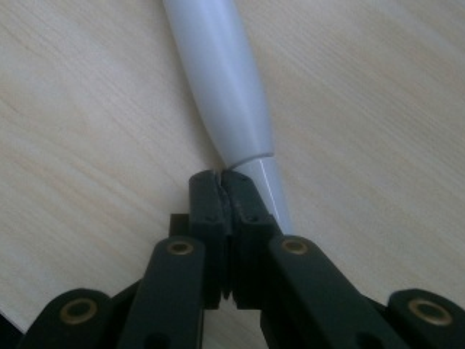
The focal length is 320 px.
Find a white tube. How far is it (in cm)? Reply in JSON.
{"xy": [223, 80], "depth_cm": 12.3}
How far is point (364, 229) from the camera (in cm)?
13.8
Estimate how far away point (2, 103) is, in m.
0.131
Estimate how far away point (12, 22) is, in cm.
13.8
